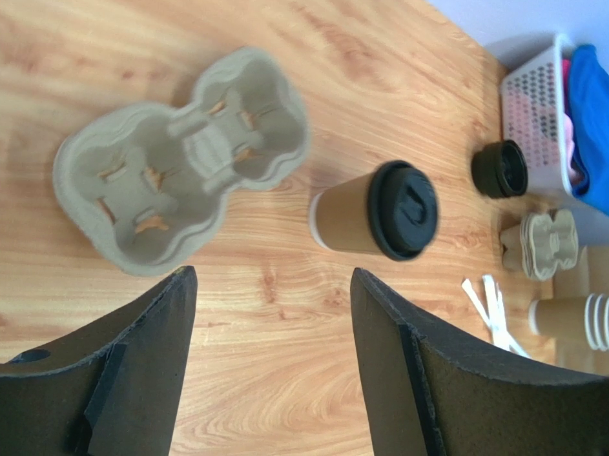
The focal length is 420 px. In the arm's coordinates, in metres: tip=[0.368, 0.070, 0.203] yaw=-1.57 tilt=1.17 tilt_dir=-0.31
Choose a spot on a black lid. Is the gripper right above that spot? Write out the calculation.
Black lid: pixel (403, 211)
Going straight down, the gripper lands at: (116, 293)
Gap right in the picture ≈ 0.197 m
Gap up in the picture ≈ 0.072 m
Picture right, in the arm's axes = (cos(yaw), sin(yaw)) = (cos(-1.57), sin(-1.57)) = (0.001, -1.000)
Picture up, in the arm's axes = (-sin(yaw), cos(yaw)) = (1.000, 0.001)
Move = gap right × picture right + gap up × picture up = 0.197 × (0.001, -1.000) + 0.072 × (1.000, 0.001) = (0.072, -0.197) m
Goal = tip + move = (0.368, 0.070) + (0.072, -0.197) = (0.440, -0.127) m
Distance to move = √(0.072² + (-0.197)²) = 0.210 m
Lined up (within 0.02 m)? 0.210 ≥ 0.02, so no
